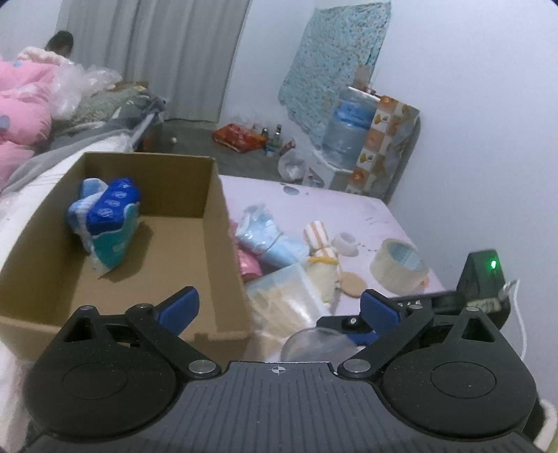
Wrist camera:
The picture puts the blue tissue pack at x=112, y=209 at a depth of 26.6 cm.
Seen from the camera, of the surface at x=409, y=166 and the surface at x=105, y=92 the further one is the surface at x=409, y=166.
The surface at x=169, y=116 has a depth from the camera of 242.6 cm.
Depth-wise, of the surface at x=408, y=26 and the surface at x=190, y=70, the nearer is the surface at x=408, y=26.
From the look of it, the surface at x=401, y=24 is 97.6 cm from the camera.
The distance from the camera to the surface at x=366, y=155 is 108.5 cm.
